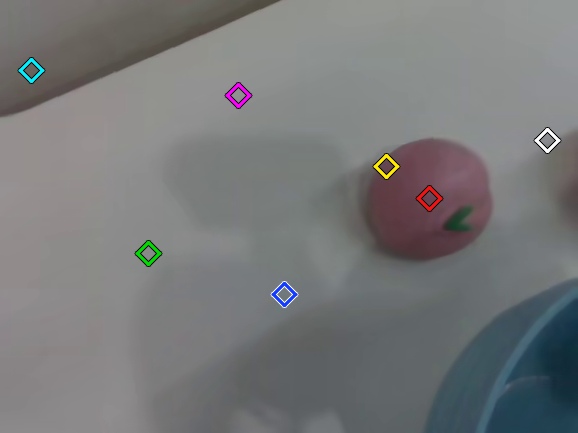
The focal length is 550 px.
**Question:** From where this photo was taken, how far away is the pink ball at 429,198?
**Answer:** About 0.274 m.

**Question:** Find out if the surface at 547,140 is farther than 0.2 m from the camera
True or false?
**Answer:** true

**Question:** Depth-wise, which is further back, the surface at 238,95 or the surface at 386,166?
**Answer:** The surface at 238,95, it's more distant.

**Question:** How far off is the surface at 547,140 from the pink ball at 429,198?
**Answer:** Close to 0.114 m.

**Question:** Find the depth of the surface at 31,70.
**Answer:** About 0.345 m from the camera.

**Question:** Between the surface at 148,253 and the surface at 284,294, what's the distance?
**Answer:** Approximately 0.079 m.

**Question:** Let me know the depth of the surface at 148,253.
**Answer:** That's 0.308 m.

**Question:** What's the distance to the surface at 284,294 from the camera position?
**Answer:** 0.302 m from the camera.

